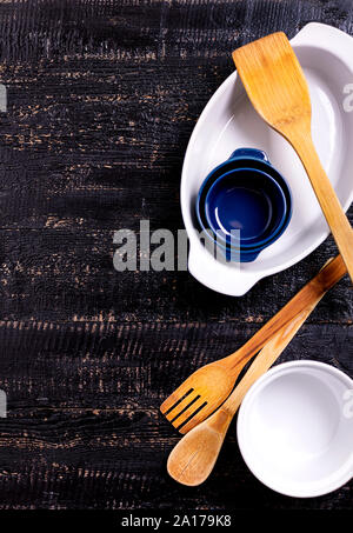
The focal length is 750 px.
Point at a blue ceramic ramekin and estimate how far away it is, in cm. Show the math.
Position in the image: (244, 205)
Opposite edges: (238, 259), (252, 148)
Size in pixels = sqrt((252 - 238)**2 + (259 - 148)**2) = 112 px
Physical size ~ 12.0 cm
Depth = focal length * physical size / size in pixels = 750 * 12.0 / 112 = 80.4 cm
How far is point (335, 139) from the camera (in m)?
0.815
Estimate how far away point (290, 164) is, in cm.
81.0
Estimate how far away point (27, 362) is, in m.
0.854
